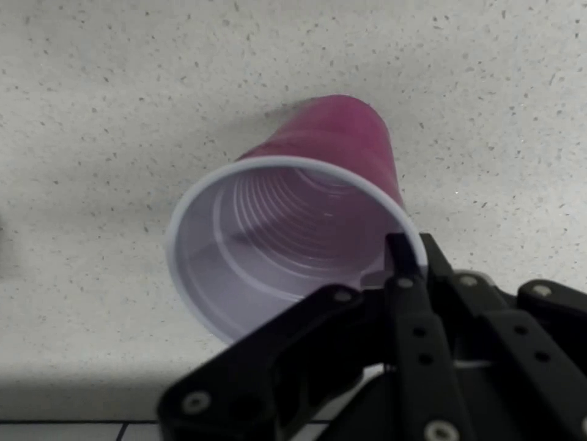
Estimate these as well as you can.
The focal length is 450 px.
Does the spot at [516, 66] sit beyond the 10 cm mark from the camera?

yes

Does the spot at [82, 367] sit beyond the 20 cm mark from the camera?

yes

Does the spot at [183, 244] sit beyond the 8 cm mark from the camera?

yes

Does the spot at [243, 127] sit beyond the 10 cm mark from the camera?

yes

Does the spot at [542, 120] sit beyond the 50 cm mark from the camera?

no

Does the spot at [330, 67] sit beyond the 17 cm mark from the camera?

yes

